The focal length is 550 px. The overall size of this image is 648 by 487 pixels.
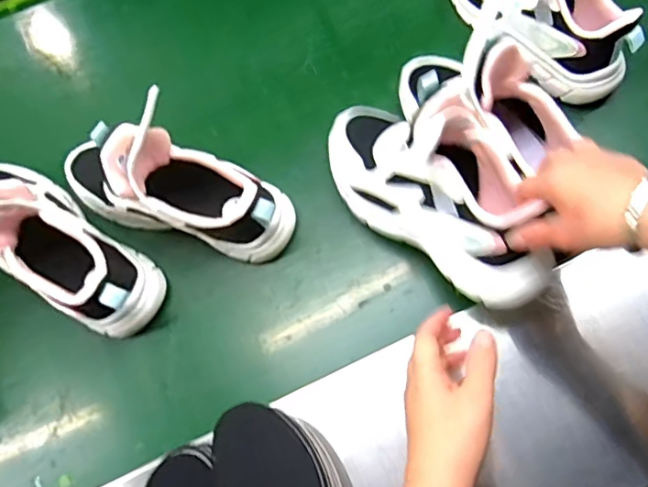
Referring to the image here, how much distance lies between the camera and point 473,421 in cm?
33.6

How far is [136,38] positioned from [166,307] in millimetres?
321

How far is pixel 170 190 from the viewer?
1.797ft

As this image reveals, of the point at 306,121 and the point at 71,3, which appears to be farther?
the point at 71,3

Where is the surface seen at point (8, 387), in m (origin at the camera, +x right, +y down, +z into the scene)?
(-0.299, 0.138, 0.581)

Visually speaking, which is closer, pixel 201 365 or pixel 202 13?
pixel 201 365

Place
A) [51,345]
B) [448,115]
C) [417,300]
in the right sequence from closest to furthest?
[448,115] → [417,300] → [51,345]

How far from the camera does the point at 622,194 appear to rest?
1.053 ft

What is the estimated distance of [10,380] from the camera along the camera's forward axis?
0.58 m

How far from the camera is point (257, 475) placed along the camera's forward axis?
1.439ft

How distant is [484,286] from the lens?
17.66 inches

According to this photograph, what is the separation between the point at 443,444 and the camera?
33.0 cm

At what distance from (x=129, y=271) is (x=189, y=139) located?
0.518 ft

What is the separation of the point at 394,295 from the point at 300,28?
1.098 feet

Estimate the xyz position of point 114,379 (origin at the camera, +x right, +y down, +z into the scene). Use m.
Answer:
(-0.197, 0.129, 0.565)

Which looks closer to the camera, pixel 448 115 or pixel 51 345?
pixel 448 115

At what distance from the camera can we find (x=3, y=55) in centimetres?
67.2

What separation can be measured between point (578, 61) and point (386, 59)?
0.21 meters

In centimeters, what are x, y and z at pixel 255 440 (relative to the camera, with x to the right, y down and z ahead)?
(-5.0, 15.1, 44.1)

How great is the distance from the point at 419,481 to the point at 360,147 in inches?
11.82

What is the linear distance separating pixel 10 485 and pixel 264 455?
263 mm

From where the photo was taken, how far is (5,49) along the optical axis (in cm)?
67.4

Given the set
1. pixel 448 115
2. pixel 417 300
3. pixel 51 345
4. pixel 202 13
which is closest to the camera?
pixel 448 115
